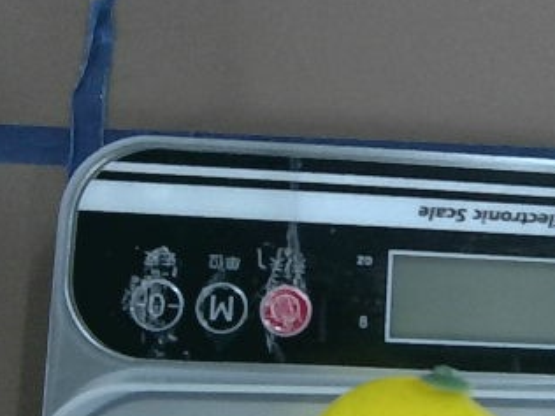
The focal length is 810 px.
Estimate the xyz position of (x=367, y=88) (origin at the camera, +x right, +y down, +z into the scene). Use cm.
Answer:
(2.4, -3.1, 21.3)

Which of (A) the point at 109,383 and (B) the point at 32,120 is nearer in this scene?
(A) the point at 109,383

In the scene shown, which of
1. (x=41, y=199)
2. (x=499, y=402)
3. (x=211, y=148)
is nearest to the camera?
(x=499, y=402)

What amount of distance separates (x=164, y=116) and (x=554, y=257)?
0.338 feet

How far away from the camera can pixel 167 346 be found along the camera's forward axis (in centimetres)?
18.3

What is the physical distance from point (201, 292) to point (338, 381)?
37 mm

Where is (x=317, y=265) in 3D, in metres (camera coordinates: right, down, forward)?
(0.009, 0.013, 0.185)

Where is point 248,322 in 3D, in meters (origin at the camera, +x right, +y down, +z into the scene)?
(-0.006, 0.026, 0.184)

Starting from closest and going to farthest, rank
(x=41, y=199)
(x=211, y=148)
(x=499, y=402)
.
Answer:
(x=499, y=402) < (x=211, y=148) < (x=41, y=199)

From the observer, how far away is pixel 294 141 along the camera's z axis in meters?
0.211

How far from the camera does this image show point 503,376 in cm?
17.9

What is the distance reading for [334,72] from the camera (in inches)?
8.41

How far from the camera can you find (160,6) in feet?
0.708

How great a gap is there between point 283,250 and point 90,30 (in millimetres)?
79

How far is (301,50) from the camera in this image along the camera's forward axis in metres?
0.214

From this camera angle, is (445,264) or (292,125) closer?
(445,264)

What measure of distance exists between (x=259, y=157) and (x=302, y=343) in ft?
0.144

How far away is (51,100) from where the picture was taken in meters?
0.213

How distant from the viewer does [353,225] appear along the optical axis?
0.611 ft

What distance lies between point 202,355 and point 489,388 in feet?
0.208

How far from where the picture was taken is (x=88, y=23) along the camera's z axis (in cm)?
21.5

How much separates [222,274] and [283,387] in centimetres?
3.1

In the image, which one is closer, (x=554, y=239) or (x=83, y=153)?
(x=554, y=239)
